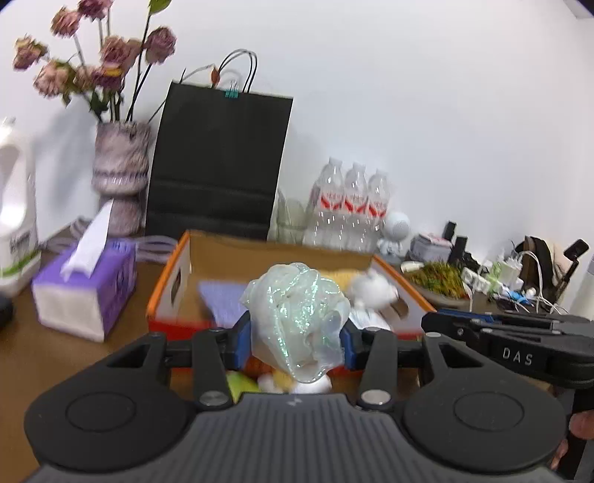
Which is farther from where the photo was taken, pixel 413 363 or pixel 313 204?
pixel 313 204

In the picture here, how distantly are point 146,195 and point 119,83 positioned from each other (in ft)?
0.890

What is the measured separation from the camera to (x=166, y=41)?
0.345m

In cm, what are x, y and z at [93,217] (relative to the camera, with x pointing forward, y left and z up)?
(58.0, 52.8, 8.4)

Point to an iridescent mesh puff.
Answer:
(297, 316)

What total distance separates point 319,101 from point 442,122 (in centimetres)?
37.7

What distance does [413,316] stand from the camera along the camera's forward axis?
1.196ft

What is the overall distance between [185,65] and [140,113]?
15.2 centimetres

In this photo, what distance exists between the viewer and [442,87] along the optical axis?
62.4 cm

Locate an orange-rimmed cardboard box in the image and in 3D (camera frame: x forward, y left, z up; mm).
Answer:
(167, 279), at (278, 140, -32)

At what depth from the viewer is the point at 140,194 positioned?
535 mm

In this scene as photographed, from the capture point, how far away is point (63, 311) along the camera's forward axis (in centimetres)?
22.3

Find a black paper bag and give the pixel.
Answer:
(219, 164)

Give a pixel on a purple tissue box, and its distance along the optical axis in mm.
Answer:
(85,294), 223 mm

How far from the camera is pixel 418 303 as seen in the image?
0.359 metres

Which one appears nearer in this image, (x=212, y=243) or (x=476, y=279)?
(x=212, y=243)

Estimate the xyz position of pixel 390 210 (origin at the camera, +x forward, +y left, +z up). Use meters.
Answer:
(0.719, -0.258, 0.107)

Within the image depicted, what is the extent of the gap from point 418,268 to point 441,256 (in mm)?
212

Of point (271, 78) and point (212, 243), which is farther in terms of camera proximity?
point (271, 78)

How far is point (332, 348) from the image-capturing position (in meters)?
0.123

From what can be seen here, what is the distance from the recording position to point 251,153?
513 millimetres
